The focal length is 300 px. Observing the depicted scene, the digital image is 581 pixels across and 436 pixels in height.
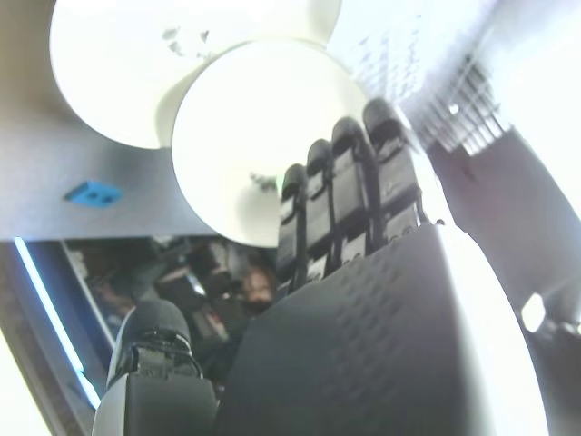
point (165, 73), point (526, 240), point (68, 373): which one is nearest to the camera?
point (165, 73)

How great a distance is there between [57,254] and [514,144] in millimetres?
903

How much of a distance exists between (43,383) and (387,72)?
2.163 ft

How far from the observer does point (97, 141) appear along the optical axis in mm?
236

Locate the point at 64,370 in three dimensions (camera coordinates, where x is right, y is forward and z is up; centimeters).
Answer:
(-38.0, 45.3, -21.3)

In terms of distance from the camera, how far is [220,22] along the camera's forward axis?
202 mm

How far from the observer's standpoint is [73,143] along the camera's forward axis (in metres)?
0.223

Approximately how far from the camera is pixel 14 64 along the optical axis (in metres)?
0.151

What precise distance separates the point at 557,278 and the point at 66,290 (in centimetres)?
94.1

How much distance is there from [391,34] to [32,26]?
325 millimetres

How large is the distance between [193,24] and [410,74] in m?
0.378

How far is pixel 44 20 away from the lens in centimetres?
14.2

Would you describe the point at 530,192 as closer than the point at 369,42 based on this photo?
No

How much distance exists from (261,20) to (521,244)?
0.658 metres

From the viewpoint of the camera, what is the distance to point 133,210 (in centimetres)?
36.8

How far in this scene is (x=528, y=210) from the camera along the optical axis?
618mm

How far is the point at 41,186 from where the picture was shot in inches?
9.58

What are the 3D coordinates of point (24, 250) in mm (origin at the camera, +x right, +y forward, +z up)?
(-483, 493, -31)

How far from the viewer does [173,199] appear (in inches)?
15.92

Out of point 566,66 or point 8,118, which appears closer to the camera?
point 8,118

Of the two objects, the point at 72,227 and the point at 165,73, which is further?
the point at 72,227

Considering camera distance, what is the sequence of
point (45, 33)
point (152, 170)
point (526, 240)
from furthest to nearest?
point (526, 240), point (152, 170), point (45, 33)

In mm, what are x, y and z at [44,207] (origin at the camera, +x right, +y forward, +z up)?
(-244, 270, 23)
